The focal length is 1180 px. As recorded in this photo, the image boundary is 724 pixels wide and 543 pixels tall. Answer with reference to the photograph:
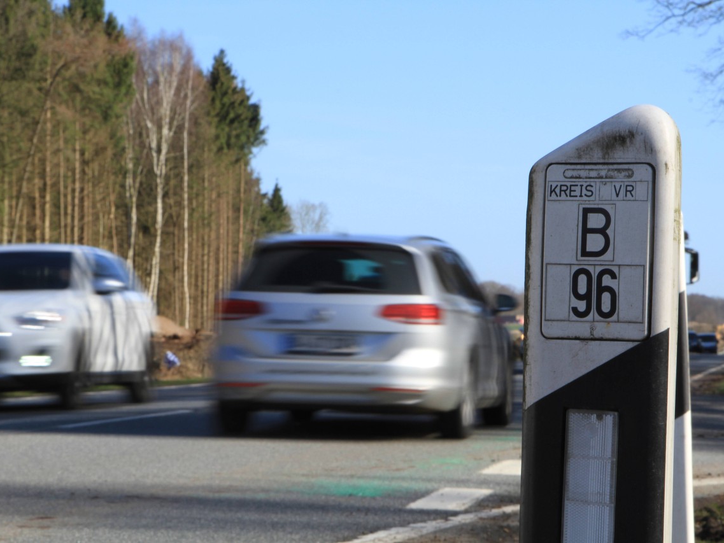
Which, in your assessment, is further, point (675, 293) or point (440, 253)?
point (440, 253)

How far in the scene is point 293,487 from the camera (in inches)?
287

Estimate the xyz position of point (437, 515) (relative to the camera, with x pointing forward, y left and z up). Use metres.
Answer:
(6.31, -0.40, -1.31)

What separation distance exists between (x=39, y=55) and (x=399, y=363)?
90.0 ft

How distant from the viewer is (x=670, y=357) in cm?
214

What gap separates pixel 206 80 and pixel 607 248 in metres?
77.5

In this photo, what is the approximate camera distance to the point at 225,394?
33.5 feet

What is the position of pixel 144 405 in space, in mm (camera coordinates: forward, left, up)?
(14474, 2679, -1645)

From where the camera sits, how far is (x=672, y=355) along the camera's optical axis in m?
2.15

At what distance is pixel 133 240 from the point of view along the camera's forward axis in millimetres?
61209

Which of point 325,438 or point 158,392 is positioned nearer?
point 325,438

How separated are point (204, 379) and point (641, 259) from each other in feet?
73.6

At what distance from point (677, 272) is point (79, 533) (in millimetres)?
4169

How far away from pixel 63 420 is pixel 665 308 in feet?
34.1

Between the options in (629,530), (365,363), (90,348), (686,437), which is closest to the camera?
(629,530)

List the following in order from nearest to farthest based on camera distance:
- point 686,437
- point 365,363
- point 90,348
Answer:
point 686,437
point 365,363
point 90,348

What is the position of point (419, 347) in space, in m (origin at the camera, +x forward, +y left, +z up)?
(10.03, -0.49, -0.65)

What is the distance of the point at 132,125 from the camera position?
62.2 meters

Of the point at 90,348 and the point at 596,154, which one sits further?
the point at 90,348

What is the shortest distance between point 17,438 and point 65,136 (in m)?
42.9

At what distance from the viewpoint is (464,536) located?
18.1ft

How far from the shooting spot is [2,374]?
12184 mm

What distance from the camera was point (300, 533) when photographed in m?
5.73
